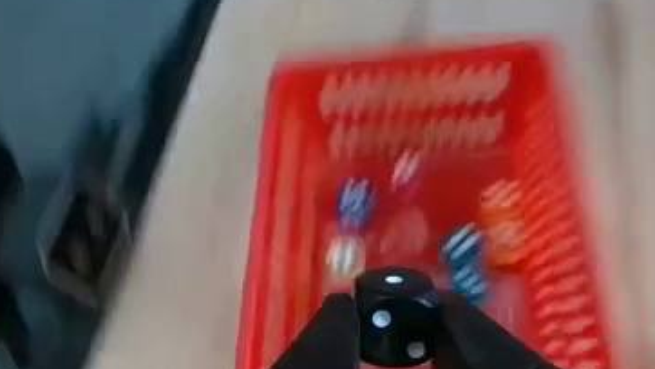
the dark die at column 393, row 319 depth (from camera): 92 millimeters.
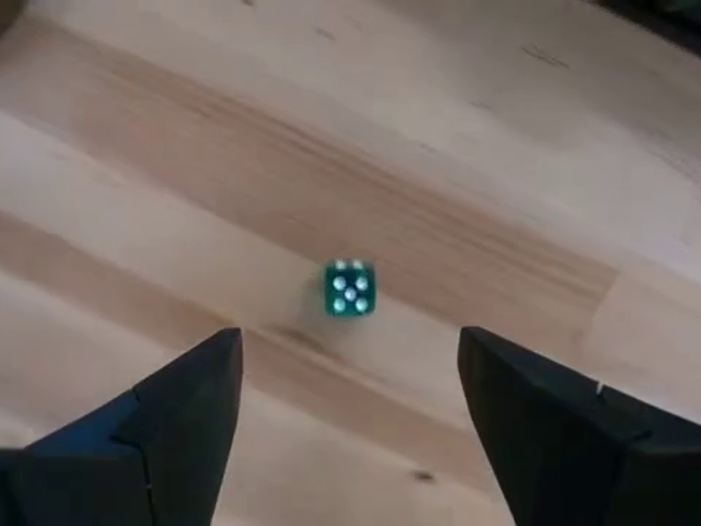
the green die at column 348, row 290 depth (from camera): 144 millimeters.
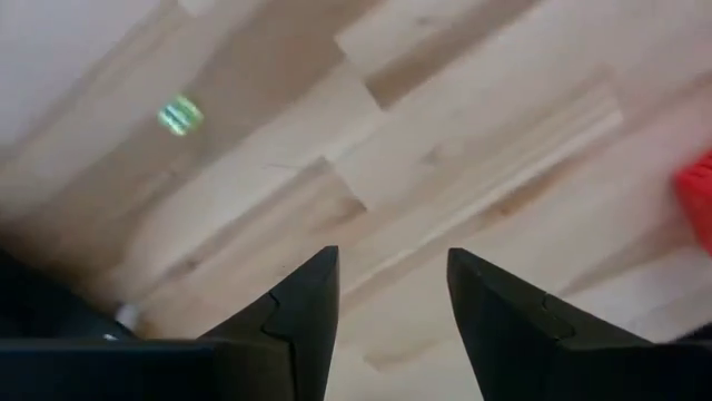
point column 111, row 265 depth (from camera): 220 millimeters.
